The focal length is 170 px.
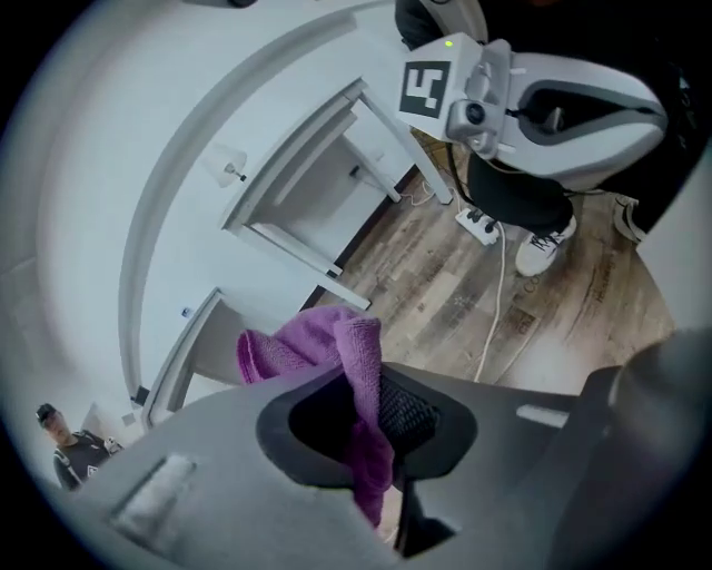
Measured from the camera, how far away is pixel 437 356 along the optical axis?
1.627 ft

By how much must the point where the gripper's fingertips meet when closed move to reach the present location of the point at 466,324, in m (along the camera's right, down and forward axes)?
(0.338, 0.080, 0.369)

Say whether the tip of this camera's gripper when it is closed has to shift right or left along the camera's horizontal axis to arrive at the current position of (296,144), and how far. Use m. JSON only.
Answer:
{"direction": "left", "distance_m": 0.215}

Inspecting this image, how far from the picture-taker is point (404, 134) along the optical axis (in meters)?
0.56

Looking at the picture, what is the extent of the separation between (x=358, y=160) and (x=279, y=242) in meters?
0.78

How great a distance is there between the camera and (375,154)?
105.6cm

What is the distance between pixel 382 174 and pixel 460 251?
34.84 inches

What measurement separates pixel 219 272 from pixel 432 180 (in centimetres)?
142.7

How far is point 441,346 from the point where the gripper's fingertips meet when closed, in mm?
502

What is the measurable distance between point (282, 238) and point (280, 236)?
1.7cm

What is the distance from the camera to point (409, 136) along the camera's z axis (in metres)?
0.57

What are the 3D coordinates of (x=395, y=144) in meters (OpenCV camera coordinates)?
(0.284, -1.063, 1.067)

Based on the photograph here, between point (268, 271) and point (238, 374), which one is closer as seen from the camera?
point (268, 271)

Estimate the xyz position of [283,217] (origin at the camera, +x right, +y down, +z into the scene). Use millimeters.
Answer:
(-490, -426, 1010)

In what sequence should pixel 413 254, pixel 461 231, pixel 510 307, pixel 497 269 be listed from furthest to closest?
pixel 413 254
pixel 461 231
pixel 497 269
pixel 510 307

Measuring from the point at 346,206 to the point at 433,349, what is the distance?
41.36 inches

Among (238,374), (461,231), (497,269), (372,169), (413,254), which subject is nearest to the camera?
(497,269)

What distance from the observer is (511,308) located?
395 millimetres

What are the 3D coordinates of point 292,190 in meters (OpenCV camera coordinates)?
(-0.423, -0.589, 0.965)

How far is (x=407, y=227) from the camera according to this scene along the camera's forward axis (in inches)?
38.01

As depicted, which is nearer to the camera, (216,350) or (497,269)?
(497,269)

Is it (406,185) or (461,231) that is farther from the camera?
(406,185)

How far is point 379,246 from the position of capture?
3.553ft

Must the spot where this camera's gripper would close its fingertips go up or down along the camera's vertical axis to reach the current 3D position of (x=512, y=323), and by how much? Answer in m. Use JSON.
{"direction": "down", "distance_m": 0.062}

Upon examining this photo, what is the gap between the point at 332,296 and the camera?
1.21 metres

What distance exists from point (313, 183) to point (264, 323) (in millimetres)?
1126

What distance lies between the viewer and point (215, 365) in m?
1.21
